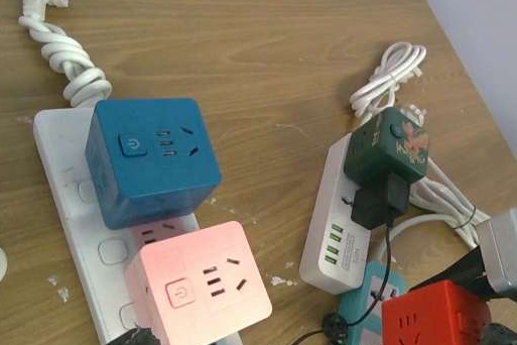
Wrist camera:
quick check: the green cube at (x=390, y=144) or the blue cube at (x=152, y=164) closer to cam?
Answer: Of the green cube at (x=390, y=144) and the blue cube at (x=152, y=164), nearest the camera position is the blue cube.
gripper aperture needed for the pink cube at (x=196, y=284) (mm)?
Answer: To fit around the pink cube at (x=196, y=284), the fingers should spread 74 millimeters.
Depth to the pink cube at (x=196, y=284), please. Measure in mm.
Answer: In this image, the depth of the pink cube at (x=196, y=284) is roughly 206 millimeters.
Set the gripper width for the green cube at (x=390, y=144): how wide is it (mm)?
Answer: A gripper closing on the green cube at (x=390, y=144) needs an opening of about 74 millimeters.
What is the direct line distance between the green cube at (x=390, y=144) and the pink cube at (x=196, y=284) (mm)?
Answer: The direct distance between the green cube at (x=390, y=144) and the pink cube at (x=196, y=284) works out to 207 millimeters.
